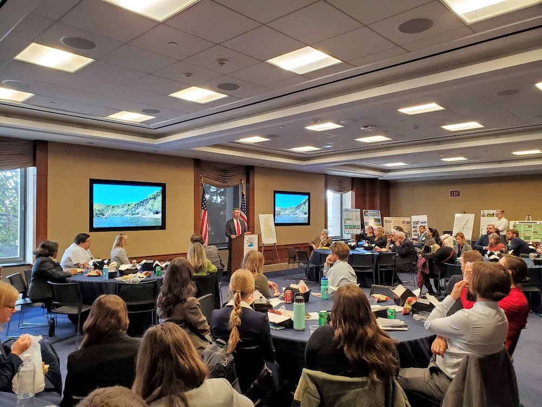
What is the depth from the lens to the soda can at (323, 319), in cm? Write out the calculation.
Edge pixels: (322, 310), (323, 325)
True span parallel to the image plane ~ 11.5 cm
Span in the image = sqrt((323 - 322)**2 + (325 - 310)**2) = 15 px
Focal length ~ 380 px
Distance from the camera = focal length * true span / span in the image = 380 * 11.5 / 15 = 291.3 cm
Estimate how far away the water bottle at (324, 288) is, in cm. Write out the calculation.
Edge pixels: (324, 276), (325, 299)
True span parallel to the image plane ~ 24.0 cm
Span in the image = sqrt((325 - 324)**2 + (299 - 276)**2) = 23 px
Distance from the camera = focal length * true span / span in the image = 380 * 24.0 / 23 = 396.5 cm
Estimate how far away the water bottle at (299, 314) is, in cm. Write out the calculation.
Edge pixels: (299, 292), (299, 331)
True span parallel to the image plane ~ 29.2 cm
Span in the image = 331 - 292 = 39 px
Distance from the camera = focal length * true span / span in the image = 380 * 29.2 / 39 = 284.5 cm
